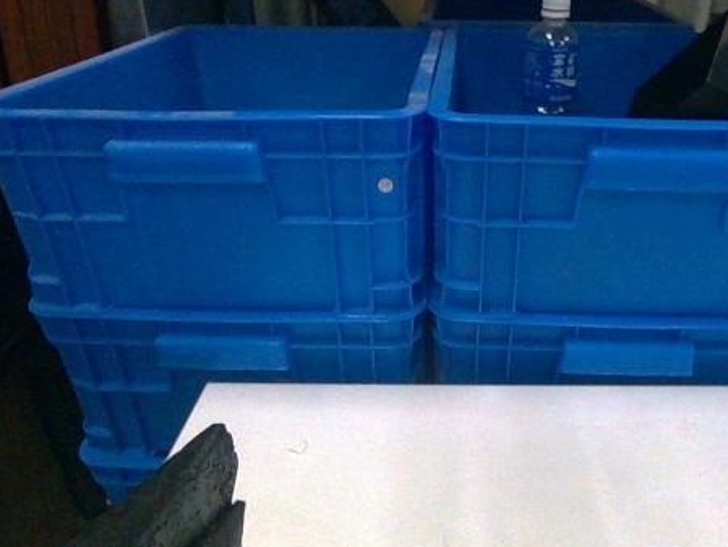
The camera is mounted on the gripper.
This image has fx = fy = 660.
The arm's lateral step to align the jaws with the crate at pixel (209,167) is 16.5 centimetres to the left.
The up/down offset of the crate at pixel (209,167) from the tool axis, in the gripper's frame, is 7.3 centimetres down.
